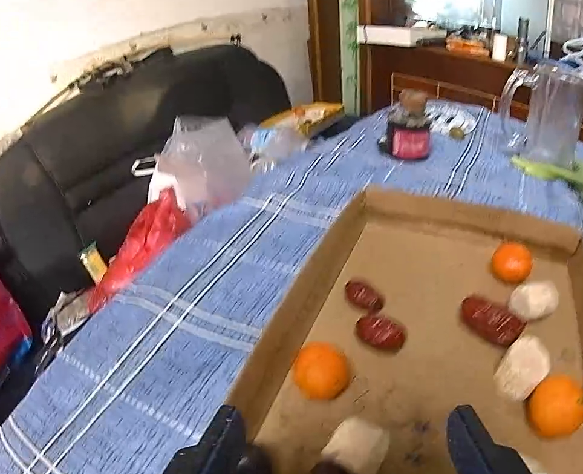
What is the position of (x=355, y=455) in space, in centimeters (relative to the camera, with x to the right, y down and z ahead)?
(2.7, 9.7, 14.4)

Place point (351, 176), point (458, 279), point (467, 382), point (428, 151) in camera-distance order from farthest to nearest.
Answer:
point (428, 151) > point (351, 176) > point (458, 279) > point (467, 382)

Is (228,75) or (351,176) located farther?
(228,75)

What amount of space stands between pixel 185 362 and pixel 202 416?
4.5 cm

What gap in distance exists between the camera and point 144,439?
0.183m

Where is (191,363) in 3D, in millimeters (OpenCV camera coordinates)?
(-69, 81, 232)

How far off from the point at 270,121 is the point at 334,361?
3.847 ft

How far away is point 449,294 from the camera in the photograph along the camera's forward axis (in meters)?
0.255

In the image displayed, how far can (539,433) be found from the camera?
149 mm

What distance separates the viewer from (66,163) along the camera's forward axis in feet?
2.867

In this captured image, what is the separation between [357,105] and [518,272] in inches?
55.02

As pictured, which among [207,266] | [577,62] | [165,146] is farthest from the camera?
[577,62]

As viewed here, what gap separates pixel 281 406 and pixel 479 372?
4.85 inches

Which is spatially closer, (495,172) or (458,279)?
(458,279)

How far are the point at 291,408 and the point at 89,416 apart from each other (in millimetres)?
134

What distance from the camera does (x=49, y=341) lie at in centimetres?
71.8

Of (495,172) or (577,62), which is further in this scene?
(577,62)

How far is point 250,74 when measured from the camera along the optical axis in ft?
4.097

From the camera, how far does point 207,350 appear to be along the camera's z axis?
0.789ft

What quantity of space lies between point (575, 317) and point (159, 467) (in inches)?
12.09

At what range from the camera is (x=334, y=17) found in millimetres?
1349

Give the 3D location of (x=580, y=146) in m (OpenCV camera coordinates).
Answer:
(0.490, -0.191, 0.499)

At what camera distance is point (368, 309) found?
24.5 cm
